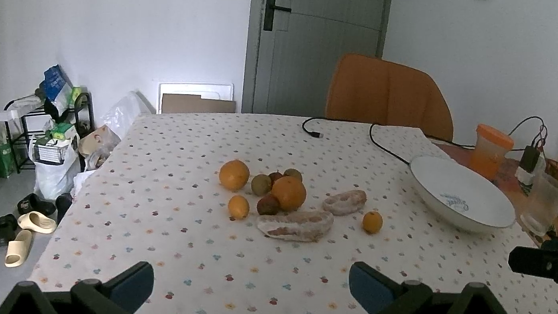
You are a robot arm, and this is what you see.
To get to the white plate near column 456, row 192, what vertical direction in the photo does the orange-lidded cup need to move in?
Down.

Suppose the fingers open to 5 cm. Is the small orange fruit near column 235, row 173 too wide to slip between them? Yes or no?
No.

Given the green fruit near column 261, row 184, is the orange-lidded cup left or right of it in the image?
Right.

